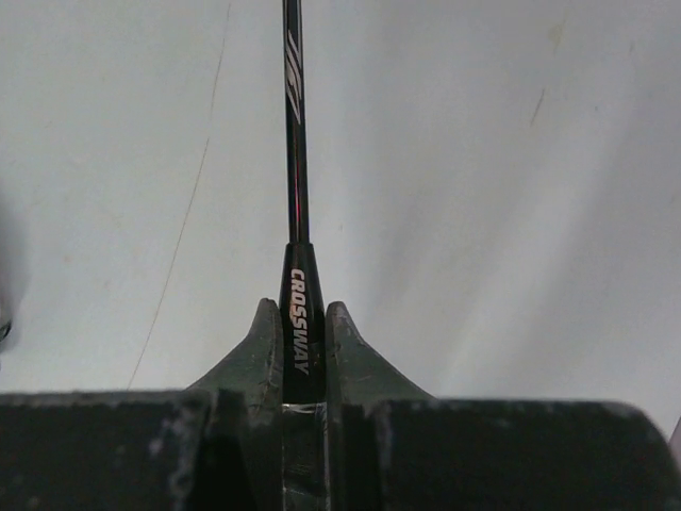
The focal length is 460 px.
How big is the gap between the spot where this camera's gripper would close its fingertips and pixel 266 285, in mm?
130

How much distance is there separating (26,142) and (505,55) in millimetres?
286

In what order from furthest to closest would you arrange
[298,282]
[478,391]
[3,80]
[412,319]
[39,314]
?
[478,391] > [412,319] > [39,314] > [3,80] > [298,282]

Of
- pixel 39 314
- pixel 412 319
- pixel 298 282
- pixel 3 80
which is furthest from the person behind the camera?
pixel 412 319

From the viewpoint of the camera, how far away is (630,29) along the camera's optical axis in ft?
1.06

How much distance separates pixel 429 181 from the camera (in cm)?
29.7

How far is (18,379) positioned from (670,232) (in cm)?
45.6

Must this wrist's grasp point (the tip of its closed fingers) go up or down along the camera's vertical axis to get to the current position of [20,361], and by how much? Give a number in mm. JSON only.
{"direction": "down", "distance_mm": 40}

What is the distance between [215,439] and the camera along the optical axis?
0.04 metres

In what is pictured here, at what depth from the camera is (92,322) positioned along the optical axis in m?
0.25

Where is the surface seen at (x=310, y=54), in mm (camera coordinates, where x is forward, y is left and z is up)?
(261, 18, 115)

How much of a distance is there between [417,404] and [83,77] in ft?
0.85

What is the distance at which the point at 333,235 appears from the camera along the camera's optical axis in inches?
11.13

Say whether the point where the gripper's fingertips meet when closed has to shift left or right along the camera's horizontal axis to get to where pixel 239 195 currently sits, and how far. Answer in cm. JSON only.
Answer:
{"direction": "left", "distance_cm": 4.7}

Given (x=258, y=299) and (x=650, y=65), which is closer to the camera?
(x=258, y=299)

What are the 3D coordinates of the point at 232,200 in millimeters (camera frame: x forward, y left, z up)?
(261, 63, 32)

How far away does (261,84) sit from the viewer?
25.6cm

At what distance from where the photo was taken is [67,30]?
22.2 cm

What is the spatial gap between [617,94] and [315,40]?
0.715 ft

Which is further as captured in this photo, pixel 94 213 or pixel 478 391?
pixel 478 391

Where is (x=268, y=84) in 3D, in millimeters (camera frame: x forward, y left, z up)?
(257, 41, 97)

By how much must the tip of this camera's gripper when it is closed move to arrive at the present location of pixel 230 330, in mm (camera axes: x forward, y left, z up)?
(123, 56, -27)

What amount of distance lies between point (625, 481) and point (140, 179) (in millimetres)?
255

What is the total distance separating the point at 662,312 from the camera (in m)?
0.38

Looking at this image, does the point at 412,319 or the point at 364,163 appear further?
the point at 412,319

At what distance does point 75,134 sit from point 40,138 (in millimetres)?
17

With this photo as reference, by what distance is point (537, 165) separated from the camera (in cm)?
31.9
